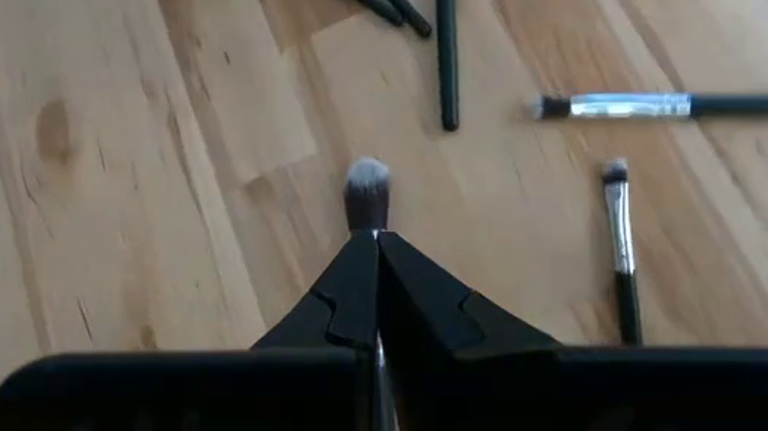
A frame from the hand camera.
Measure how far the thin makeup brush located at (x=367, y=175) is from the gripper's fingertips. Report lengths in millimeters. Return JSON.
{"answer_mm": 74}
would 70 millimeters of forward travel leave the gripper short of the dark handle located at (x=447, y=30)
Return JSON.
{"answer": true}
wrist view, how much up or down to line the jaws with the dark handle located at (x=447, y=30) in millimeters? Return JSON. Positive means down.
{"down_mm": -41}
